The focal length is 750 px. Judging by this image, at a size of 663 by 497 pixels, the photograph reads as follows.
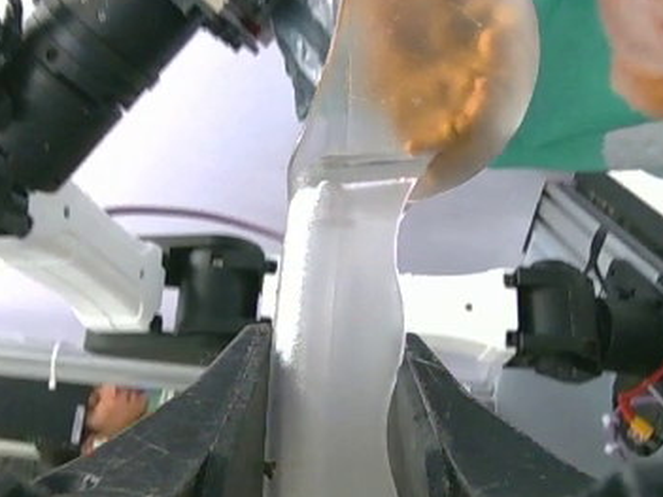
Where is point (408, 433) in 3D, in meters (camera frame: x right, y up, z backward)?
(0.010, -0.023, -0.093)

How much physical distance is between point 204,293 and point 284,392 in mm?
440

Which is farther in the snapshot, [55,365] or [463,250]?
[463,250]

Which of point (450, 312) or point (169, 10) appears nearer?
point (169, 10)

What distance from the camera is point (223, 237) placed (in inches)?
23.01

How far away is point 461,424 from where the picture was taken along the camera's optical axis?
0.298 feet

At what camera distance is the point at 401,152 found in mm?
141

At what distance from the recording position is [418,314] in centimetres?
56.9

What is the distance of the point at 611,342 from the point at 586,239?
0.663ft

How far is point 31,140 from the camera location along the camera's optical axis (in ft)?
1.05

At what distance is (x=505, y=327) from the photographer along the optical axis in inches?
22.18

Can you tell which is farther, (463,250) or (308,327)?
(463,250)

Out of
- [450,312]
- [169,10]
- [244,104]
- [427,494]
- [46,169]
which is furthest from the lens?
[244,104]

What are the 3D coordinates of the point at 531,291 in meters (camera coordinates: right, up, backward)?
(0.156, -0.034, -0.575)

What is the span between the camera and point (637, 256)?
0.67 meters

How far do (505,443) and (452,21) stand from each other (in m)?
0.08

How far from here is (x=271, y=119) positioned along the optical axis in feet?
2.51

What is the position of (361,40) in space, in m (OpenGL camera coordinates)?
(0.006, 0.040, -0.142)

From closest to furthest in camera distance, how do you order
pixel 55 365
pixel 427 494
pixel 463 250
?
1. pixel 427 494
2. pixel 55 365
3. pixel 463 250

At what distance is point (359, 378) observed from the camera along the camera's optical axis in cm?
13.1

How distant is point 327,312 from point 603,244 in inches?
25.81

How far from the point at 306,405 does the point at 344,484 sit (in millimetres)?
15

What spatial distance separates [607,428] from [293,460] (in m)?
0.62
